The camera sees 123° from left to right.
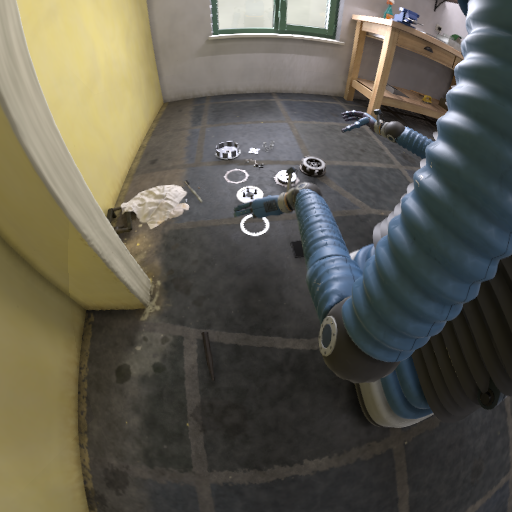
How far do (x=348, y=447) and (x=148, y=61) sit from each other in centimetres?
243.8

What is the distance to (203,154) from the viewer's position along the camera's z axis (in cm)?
121.8

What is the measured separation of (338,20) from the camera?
1272 millimetres

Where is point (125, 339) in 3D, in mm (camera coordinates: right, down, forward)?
(-424, 272, 666)

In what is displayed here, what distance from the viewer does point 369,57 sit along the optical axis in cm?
151.2

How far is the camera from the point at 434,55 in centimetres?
100.3

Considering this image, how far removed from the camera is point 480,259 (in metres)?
0.113

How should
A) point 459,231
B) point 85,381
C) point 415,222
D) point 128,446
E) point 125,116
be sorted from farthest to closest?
1. point 125,116
2. point 85,381
3. point 128,446
4. point 415,222
5. point 459,231

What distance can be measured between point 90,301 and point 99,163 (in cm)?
60.8

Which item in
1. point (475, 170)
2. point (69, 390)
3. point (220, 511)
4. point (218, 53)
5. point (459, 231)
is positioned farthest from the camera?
point (218, 53)

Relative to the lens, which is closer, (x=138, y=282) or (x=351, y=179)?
(x=138, y=282)

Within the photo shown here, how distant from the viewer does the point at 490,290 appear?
22.7 centimetres

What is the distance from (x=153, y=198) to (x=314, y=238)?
0.820m

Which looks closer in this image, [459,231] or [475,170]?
[475,170]

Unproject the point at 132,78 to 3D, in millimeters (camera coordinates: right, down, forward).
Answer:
(-775, -1114, 1067)

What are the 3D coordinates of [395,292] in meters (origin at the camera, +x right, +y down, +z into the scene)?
(0.111, 0.029, 0.167)

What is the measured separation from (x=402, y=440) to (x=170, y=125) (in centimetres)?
208.6

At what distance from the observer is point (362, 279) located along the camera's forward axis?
0.227 m

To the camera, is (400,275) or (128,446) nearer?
(400,275)

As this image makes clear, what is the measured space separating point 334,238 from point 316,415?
495mm

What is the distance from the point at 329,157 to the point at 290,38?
129.3cm

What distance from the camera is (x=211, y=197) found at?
3.337 feet

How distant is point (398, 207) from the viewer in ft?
1.619
